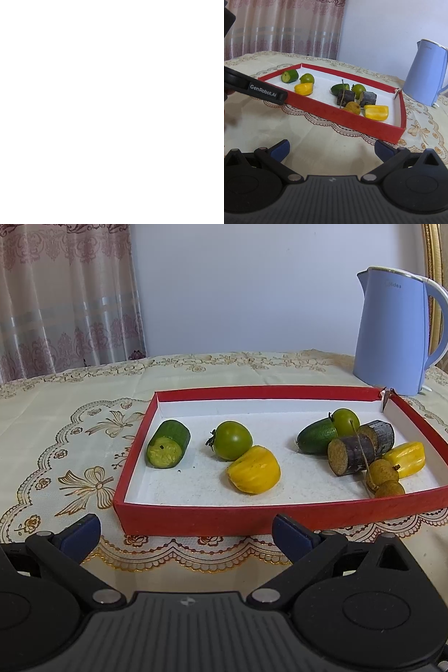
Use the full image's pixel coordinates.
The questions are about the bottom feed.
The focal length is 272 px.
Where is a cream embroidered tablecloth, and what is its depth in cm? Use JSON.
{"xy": [8, 449], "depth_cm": 30.2}
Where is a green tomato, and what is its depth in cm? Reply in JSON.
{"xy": [232, 440], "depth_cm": 23.0}
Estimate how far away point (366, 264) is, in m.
0.66
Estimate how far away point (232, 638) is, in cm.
4.3
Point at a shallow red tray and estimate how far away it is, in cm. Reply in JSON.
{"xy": [211, 521], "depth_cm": 16.7}
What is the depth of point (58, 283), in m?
0.77
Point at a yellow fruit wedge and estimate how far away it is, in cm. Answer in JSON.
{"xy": [253, 474], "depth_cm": 19.8}
